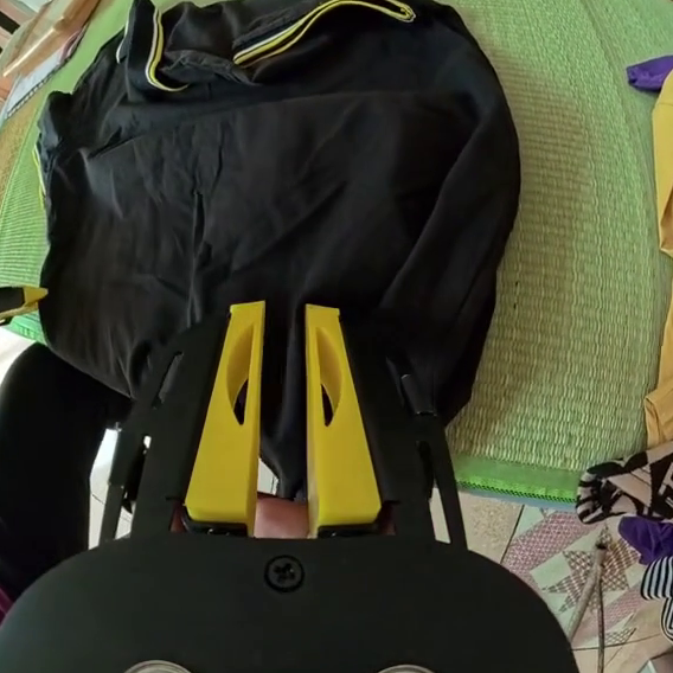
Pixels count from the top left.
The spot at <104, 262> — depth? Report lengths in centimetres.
~28.3 centimeters
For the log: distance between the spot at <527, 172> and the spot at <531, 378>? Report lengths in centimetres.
~14.2 centimeters
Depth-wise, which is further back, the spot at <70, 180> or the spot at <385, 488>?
the spot at <70, 180>
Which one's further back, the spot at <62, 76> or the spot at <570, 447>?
the spot at <62, 76>
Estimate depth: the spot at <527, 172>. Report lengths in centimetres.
~20.1 centimeters
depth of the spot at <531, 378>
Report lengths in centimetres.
~19.5 centimeters
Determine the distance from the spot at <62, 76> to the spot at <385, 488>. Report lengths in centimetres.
~86.2 centimeters
